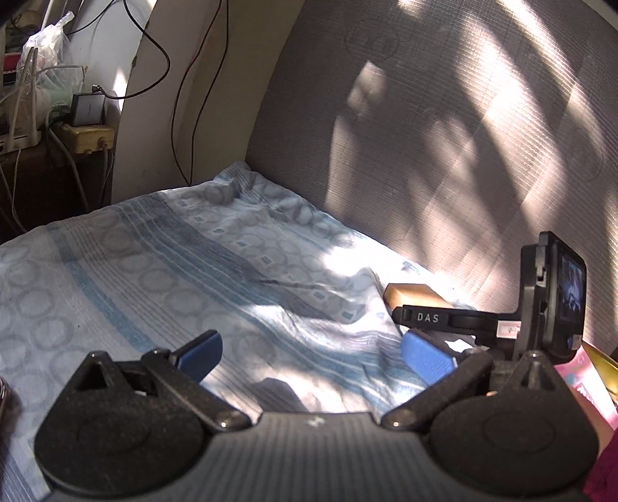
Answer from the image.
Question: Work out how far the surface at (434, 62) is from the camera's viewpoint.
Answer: 29.6 centimetres

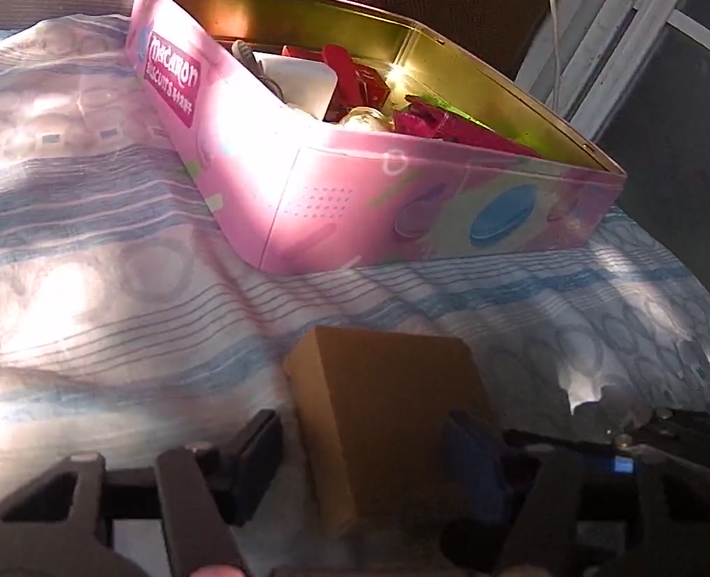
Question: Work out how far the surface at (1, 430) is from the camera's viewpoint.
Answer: 12.2 centimetres

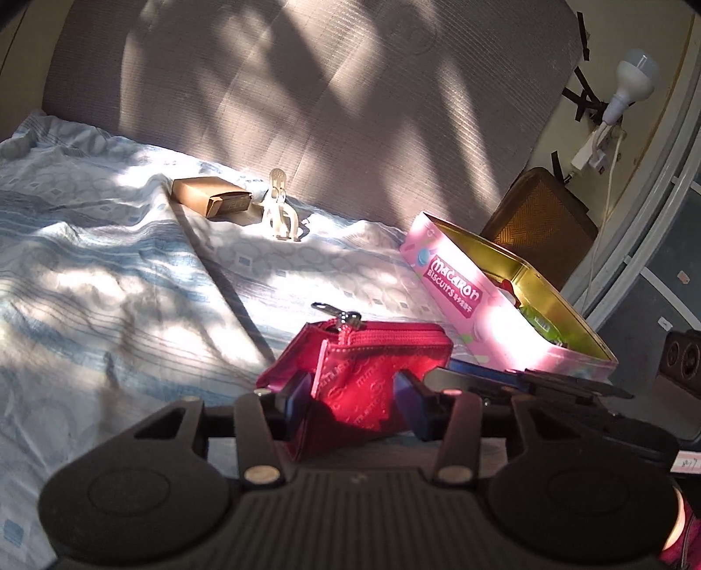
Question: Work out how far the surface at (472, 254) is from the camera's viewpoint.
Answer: 58.8 centimetres

